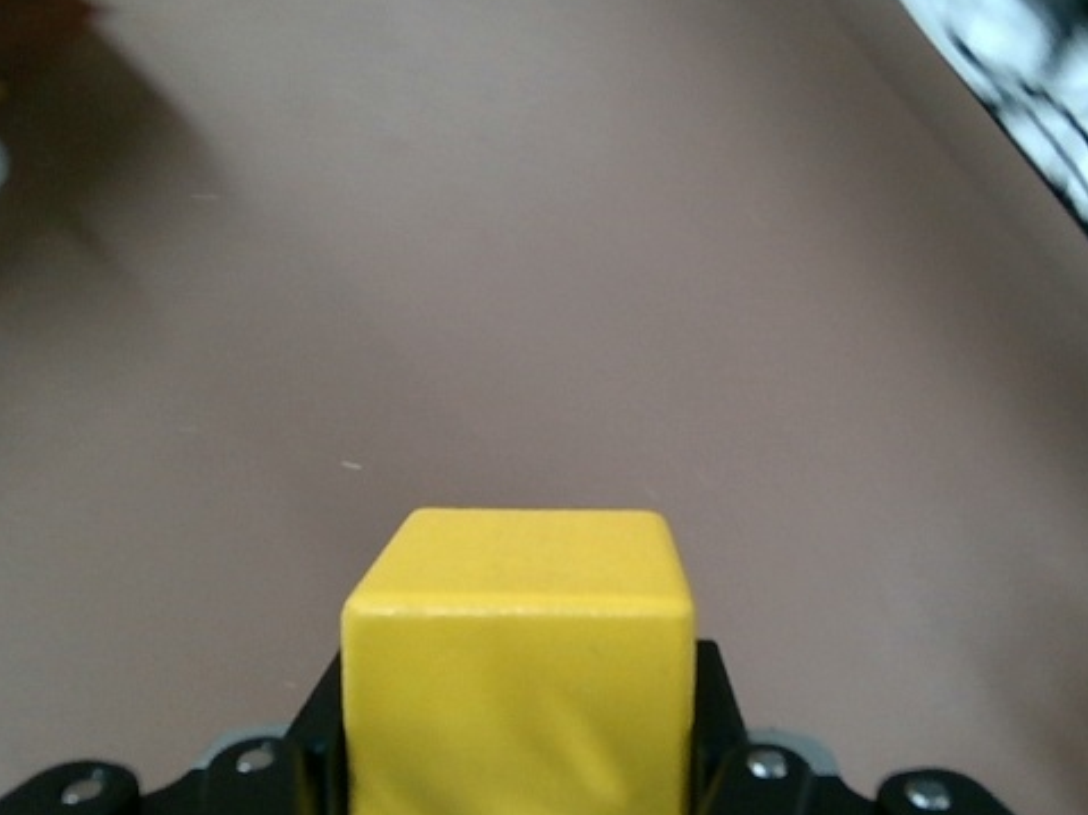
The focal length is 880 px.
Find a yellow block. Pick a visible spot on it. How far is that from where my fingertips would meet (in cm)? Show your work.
Where the fingertips would meet: pixel (538, 686), depth ≈ 16.4 cm
Yellow block: pixel (523, 641), depth ≈ 12.7 cm
Forward = object depth − fingertip depth = 12.7 − 16.4 = -3.7 cm
Right of the fingertips ≈ 0.0 cm
Down from the fingertips ≈ -2.0 cm
Distance = √(forward² + right² + down²) = √((-3.7)² + 0.0² + (-2.0)²) = 4.2 cm
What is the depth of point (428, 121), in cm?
54.1
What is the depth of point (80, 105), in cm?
52.5
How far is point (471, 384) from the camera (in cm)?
55.4
